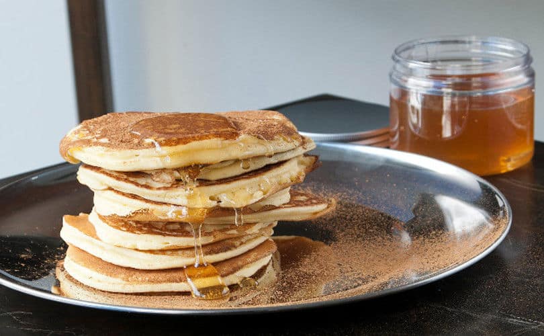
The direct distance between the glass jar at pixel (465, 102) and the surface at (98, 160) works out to 24.8 cm.
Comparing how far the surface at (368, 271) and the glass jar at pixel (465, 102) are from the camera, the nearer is the surface at (368, 271).
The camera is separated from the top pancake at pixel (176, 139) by 50.9 cm.
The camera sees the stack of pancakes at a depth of 51.7 cm.
